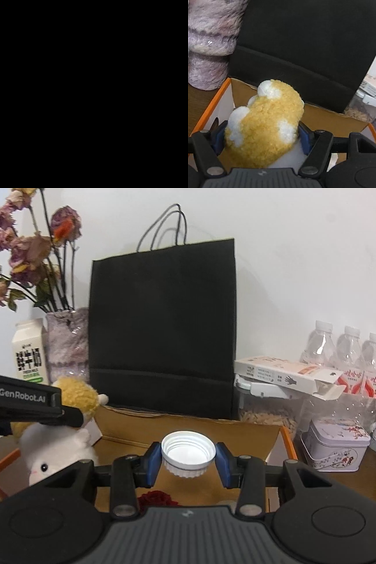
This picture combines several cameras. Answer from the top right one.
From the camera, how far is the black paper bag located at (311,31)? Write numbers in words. two hundred fifty-eight millimetres
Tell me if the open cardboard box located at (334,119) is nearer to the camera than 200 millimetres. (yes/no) no
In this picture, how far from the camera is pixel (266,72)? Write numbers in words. two hundred ninety-nine millimetres
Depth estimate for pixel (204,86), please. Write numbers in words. three hundred twenty-five millimetres
